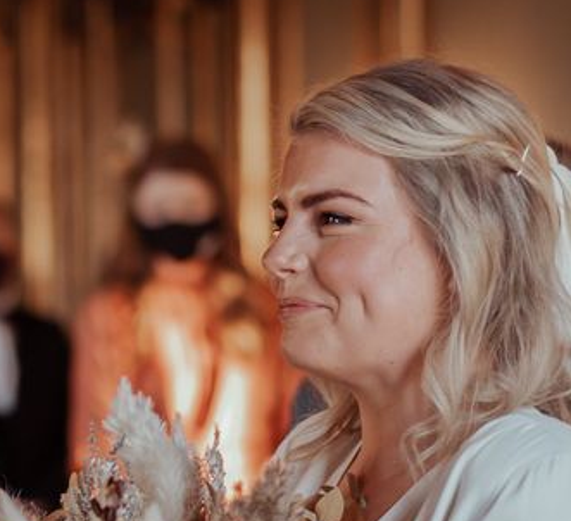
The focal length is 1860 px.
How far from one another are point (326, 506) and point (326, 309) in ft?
0.62

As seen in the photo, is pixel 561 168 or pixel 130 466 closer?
pixel 130 466

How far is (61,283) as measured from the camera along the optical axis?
8.06 meters

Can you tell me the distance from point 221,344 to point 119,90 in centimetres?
397

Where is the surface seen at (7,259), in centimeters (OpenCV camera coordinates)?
(-82, 0, 549)

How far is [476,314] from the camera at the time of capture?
5.67 feet

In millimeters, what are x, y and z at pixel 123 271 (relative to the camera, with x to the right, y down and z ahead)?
(-388, 27, 4439)

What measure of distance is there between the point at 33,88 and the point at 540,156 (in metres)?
6.61

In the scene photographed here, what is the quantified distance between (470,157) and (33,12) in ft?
22.0

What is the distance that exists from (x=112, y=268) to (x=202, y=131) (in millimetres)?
3407

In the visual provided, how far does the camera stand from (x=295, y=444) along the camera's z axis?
203 centimetres

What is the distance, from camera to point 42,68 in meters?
8.18

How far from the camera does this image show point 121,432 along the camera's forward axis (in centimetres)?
153

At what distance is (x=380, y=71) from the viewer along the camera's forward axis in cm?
176

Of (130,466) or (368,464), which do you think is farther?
(368,464)

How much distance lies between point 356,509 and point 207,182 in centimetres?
269

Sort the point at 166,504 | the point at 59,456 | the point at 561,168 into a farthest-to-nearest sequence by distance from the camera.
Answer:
the point at 59,456, the point at 561,168, the point at 166,504

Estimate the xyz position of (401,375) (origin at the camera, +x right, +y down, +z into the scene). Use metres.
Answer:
(0.11, 0.11, 1.78)

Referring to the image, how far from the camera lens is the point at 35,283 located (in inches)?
316

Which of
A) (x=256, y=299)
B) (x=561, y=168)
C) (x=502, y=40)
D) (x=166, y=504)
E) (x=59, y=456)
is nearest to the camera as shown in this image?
(x=166, y=504)

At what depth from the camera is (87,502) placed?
1.53 m

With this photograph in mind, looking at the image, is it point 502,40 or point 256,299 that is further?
point 502,40

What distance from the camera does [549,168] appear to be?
177cm
